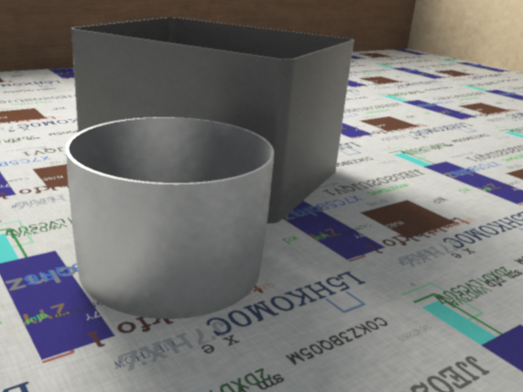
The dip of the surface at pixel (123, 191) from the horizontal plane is 90 deg.
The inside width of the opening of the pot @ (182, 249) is 14 centimeters.
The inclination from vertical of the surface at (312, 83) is 0 deg.
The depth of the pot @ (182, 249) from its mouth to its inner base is 9 centimeters.
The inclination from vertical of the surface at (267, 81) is 0 deg.
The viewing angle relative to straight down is 67 deg.
